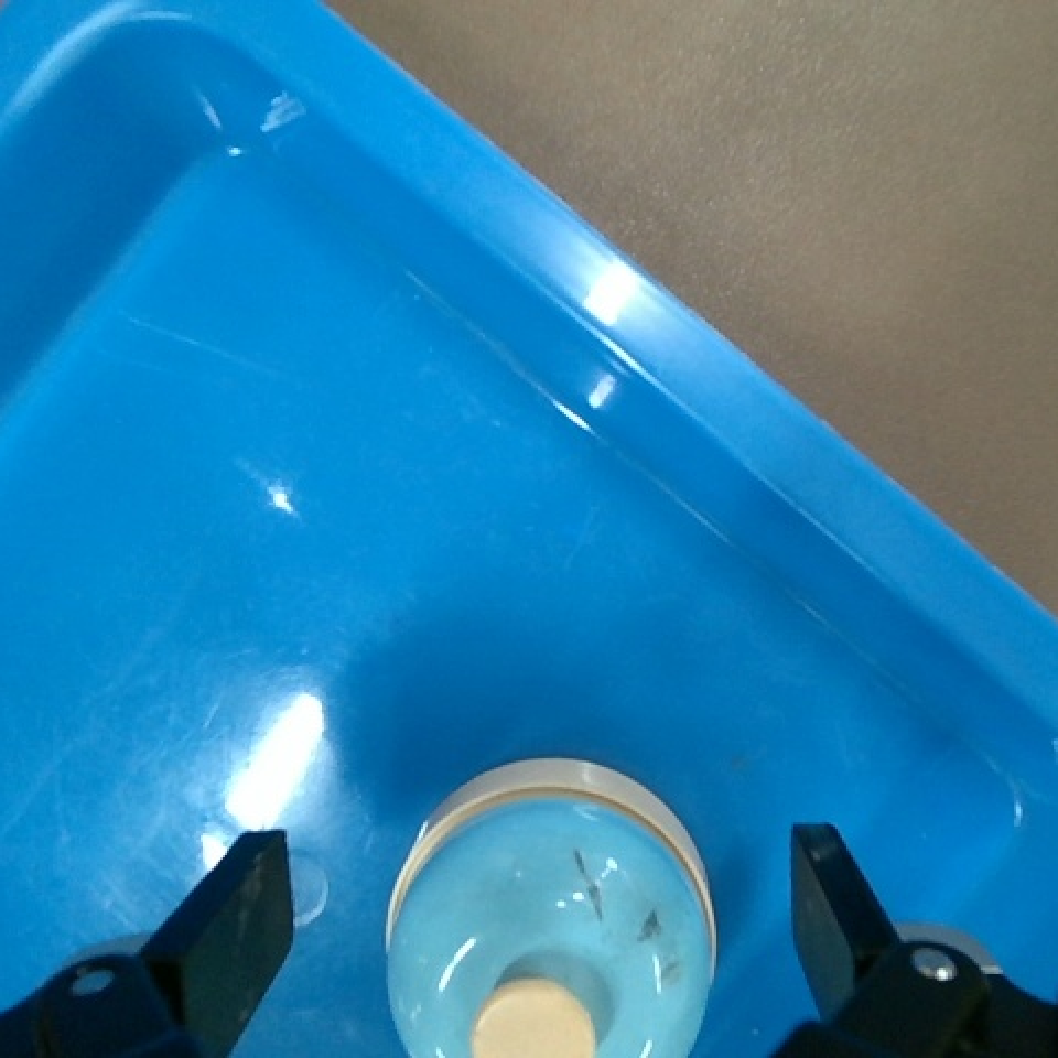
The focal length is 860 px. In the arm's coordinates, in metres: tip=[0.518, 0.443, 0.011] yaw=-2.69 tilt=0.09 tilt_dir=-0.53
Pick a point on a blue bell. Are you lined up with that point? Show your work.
Blue bell: pixel (552, 909)
Spot straight below the gripper: (539, 842)
Offset right in the image ≈ 0.003 m
Offset up in the image ≈ -0.005 m
Image right, in the arm's axes = (cos(yaw), sin(yaw)) = (cos(-2.69), sin(-2.69)) = (-0.900, -0.436)
Image up, in the arm's axes = (-sin(yaw), cos(yaw)) = (0.436, -0.900)
Move = offset right × image right + offset up × image up = 0.003 × (-0.900, -0.436) + (-0.005) × (0.436, -0.900) = (-0.005, 0.003) m
Target = tip + move = (0.518, 0.443) + (-0.005, 0.003) = (0.513, 0.446) m
Distance to move = √((-0.005)² + 0.003²) = 0.006 m
Lined up (within 0.02 m)? 0.006 < 0.02, so yes
